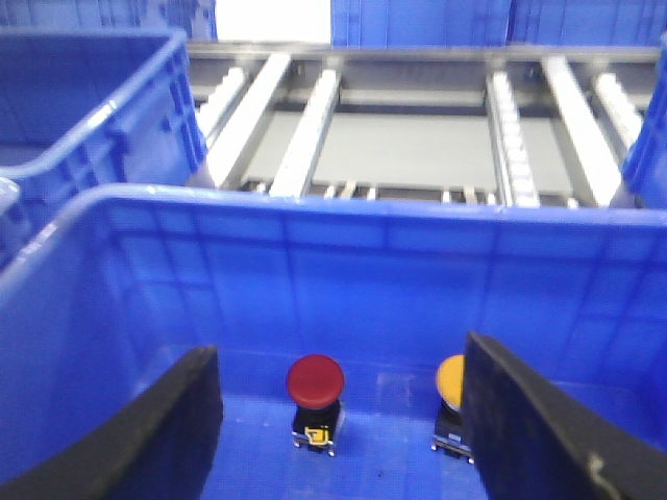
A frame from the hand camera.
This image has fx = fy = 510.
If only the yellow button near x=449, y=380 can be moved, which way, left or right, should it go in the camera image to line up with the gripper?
left

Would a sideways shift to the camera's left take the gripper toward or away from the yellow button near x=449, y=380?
away from

